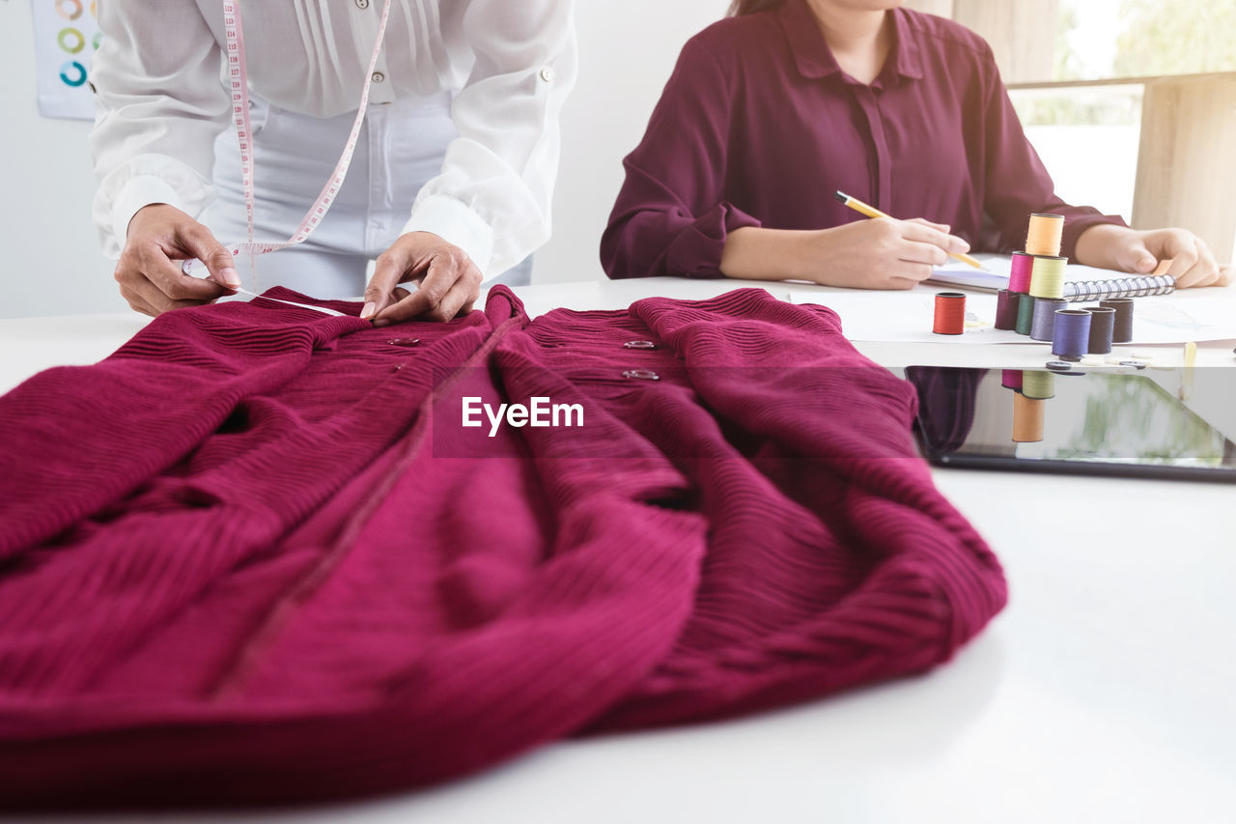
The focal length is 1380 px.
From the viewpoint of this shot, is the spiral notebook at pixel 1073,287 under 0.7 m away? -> no
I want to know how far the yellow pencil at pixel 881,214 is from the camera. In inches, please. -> 57.6 in
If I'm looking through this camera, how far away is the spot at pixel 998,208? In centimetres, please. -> 184.7 cm
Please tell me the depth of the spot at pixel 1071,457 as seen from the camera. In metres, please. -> 0.913 m
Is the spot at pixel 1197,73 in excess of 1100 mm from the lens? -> yes
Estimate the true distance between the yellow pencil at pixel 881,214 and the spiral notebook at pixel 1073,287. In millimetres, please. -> 271 mm
